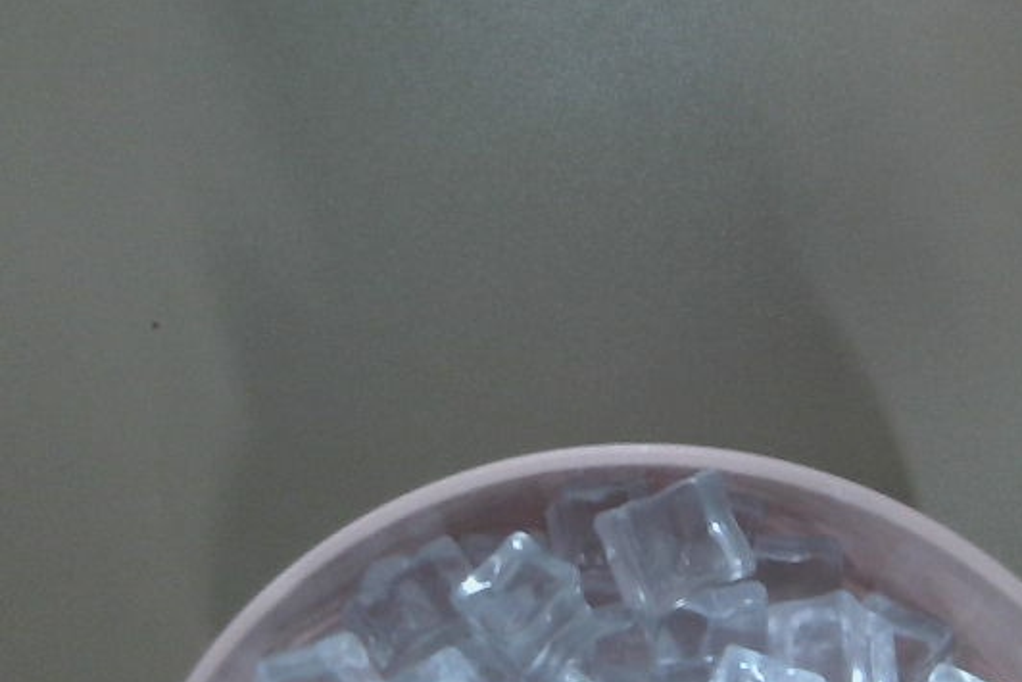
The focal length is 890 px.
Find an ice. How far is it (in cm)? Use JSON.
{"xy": [827, 634], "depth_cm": 19.0}
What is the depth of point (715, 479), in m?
0.189
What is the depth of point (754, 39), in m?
0.248
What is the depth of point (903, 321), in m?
0.248
